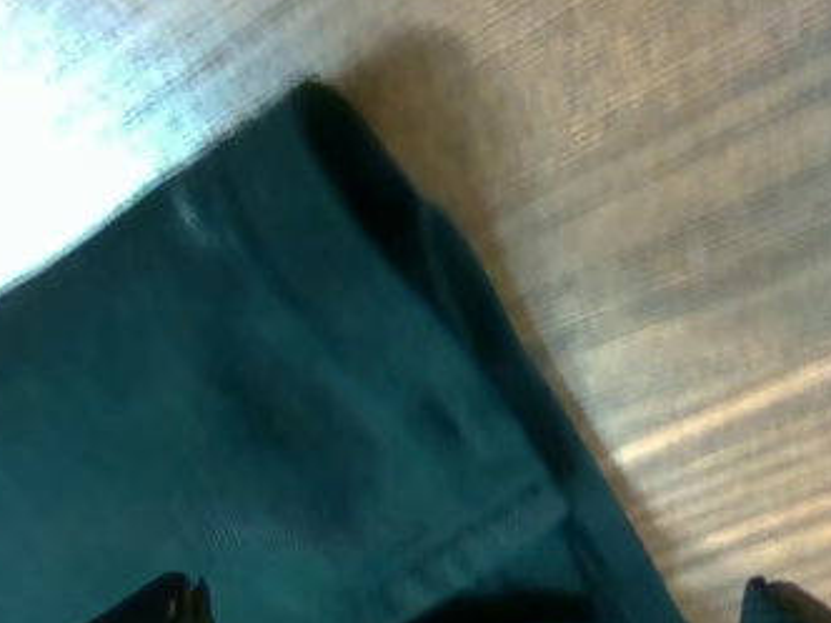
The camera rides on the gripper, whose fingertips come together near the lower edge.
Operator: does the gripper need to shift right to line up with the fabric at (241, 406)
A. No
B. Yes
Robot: A. No
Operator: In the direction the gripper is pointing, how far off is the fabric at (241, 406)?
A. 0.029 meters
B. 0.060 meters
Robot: B. 0.060 meters
